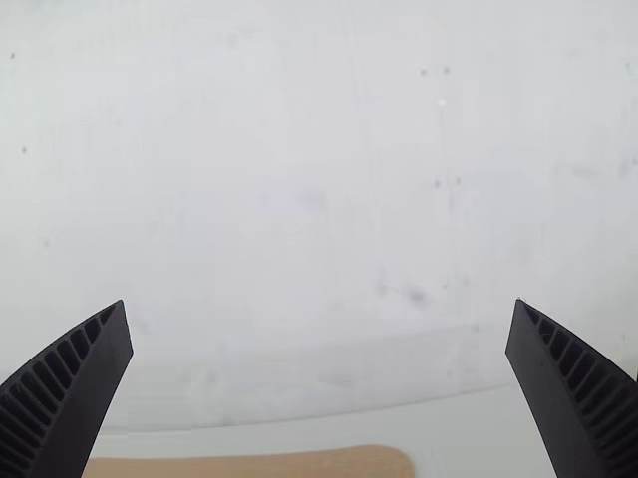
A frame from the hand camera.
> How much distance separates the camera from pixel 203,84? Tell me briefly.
Somewhere near 667 millimetres.
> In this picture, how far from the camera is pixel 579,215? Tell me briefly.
Depth: 736 millimetres.
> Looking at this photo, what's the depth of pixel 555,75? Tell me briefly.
662 millimetres, roughly.
